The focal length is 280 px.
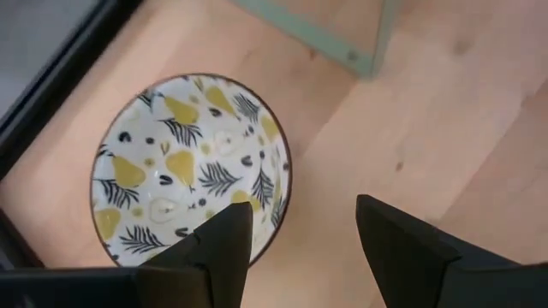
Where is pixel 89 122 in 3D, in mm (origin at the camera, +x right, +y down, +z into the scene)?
(-158, -29, 233)

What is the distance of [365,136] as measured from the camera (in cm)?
18.1

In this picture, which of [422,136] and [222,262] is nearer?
[222,262]

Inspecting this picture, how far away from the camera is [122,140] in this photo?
17.8 cm

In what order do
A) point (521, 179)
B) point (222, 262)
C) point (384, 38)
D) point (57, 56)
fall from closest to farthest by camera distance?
point (222, 262)
point (521, 179)
point (384, 38)
point (57, 56)

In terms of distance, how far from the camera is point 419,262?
0.066 m

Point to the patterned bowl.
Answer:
(190,167)

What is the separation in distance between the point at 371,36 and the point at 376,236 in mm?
157

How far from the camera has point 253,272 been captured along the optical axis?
180 millimetres

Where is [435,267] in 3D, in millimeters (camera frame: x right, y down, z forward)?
(35, 24, 61)

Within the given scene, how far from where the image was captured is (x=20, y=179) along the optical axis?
237 mm

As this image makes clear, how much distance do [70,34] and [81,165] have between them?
124 mm

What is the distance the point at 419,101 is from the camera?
17.8cm

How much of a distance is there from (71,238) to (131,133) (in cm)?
11.0

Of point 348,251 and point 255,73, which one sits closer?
point 348,251

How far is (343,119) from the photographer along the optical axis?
0.187 metres

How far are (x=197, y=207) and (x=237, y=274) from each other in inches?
4.17

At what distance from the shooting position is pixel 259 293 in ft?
0.580
